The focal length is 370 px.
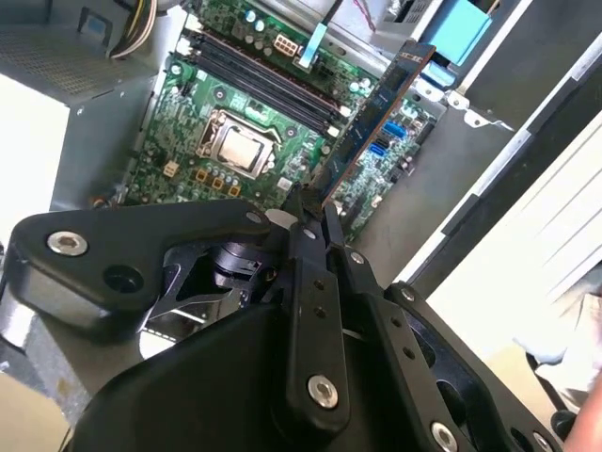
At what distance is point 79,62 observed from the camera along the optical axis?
277mm

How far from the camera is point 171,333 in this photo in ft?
0.967

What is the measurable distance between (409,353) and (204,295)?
0.182 feet

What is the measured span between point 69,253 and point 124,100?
271 millimetres

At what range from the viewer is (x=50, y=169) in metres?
0.235

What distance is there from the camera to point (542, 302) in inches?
20.09

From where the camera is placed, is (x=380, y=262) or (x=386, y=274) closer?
(x=386, y=274)

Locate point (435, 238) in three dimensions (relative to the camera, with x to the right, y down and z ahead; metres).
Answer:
(0.090, 0.009, 0.248)

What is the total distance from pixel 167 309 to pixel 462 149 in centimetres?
28.1

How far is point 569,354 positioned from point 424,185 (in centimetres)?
71.2

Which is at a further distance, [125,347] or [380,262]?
[380,262]

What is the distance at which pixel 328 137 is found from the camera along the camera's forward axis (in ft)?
1.163

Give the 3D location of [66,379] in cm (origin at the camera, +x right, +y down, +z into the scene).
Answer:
(-3.8, 2.5, 6.0)

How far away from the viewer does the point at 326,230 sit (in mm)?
140

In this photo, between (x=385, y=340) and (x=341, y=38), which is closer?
(x=385, y=340)

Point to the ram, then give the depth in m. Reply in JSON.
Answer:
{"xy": [378, 106], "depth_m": 0.146}

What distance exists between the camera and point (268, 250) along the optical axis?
0.114 metres

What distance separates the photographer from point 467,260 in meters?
0.249
